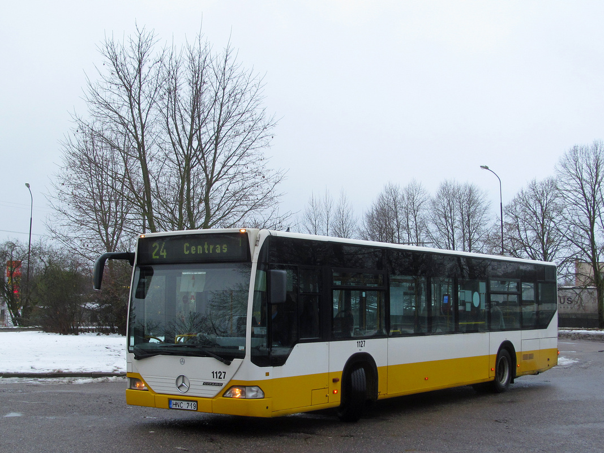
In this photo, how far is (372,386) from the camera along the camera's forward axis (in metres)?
9.34

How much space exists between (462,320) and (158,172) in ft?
36.9

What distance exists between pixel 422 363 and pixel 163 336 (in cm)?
463

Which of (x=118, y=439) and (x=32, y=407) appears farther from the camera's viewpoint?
(x=32, y=407)

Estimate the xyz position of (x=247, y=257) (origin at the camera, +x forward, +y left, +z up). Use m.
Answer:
(7.79, 0.70, -0.39)

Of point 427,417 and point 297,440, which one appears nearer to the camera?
point 297,440

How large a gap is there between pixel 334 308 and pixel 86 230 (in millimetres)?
13528

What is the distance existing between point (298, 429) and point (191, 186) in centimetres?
1149

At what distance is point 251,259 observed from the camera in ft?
25.5

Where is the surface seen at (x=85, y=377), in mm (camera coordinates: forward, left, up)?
(14762, 5255, -3667)

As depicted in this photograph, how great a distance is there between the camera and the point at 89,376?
1480cm

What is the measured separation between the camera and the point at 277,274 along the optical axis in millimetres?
7352

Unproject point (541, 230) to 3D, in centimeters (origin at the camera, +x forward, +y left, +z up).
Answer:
(4947, -1929, -30)

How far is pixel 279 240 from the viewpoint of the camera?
8.09 metres

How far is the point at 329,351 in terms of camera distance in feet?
27.9

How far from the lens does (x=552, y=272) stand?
1489 cm

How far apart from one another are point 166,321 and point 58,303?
21.3m

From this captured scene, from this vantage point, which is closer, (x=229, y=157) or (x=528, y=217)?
(x=229, y=157)

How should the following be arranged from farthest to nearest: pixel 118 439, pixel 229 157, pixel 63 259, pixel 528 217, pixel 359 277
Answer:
pixel 528 217 → pixel 63 259 → pixel 229 157 → pixel 359 277 → pixel 118 439

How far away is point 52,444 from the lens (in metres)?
6.99

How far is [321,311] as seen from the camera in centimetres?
851

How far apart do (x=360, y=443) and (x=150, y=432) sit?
8.93 feet

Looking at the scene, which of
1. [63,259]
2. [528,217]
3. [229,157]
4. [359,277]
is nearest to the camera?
[359,277]
